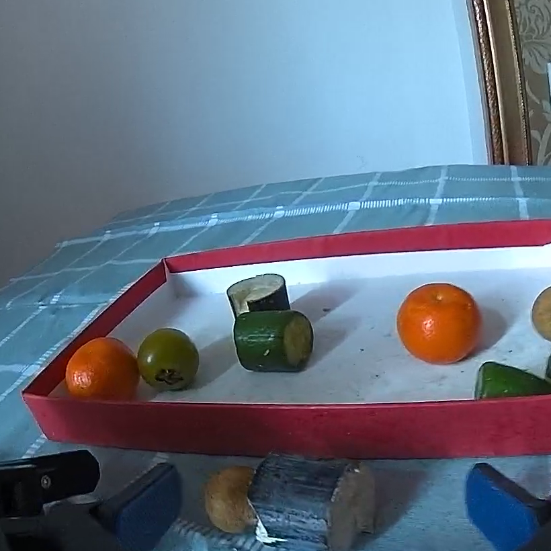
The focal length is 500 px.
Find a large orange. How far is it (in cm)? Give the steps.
Pixel: (438, 319)
Opposite edges: (396, 323), (480, 323)
Apparent size = 480 − 396 = 84 px
Actual size ≈ 4.3 cm
Distance from the camera = focal length × actual size / apparent size = 500 × 4.3 / 84 = 25.6 cm
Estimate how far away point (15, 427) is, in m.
0.276
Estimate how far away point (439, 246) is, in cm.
33.9
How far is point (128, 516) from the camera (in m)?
0.101
